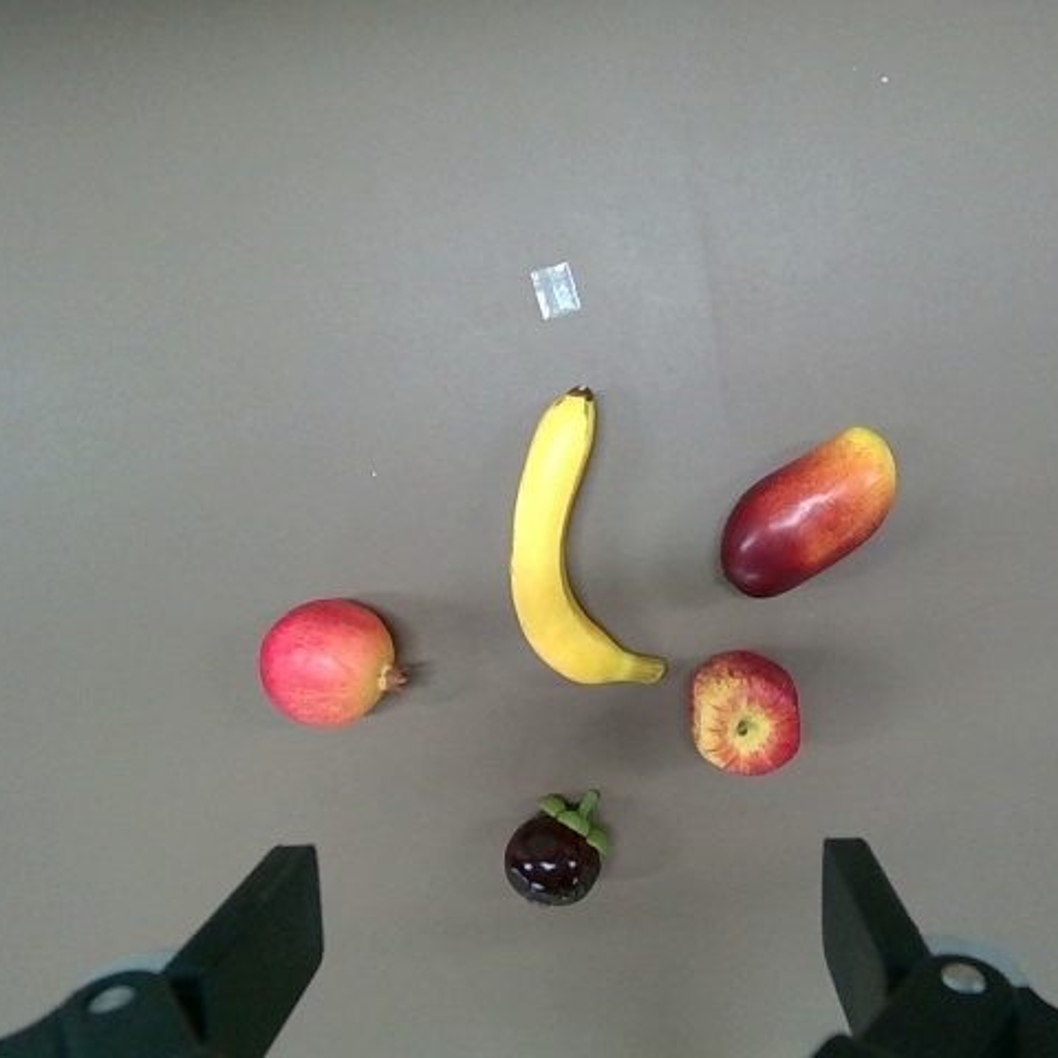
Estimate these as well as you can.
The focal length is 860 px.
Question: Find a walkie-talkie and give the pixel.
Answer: Can't see any walkie-talkie.

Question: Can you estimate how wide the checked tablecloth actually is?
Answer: Checked tablecloth not visible.

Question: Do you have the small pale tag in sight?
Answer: Yes.

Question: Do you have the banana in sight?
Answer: Yes.

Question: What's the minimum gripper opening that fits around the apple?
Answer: 2.5 in.

